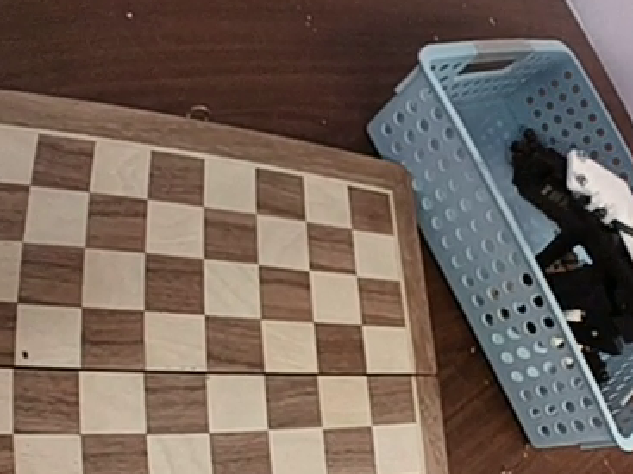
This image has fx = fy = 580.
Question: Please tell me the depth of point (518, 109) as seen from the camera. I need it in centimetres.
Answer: 51.8 centimetres

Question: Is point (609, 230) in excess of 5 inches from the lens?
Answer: yes

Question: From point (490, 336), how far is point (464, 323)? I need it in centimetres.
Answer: 2.4 centimetres

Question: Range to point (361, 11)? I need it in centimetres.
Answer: 47.8 centimetres

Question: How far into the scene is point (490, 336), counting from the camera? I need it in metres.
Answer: 0.379 metres

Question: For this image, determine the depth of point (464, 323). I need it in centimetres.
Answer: 39.7 centimetres

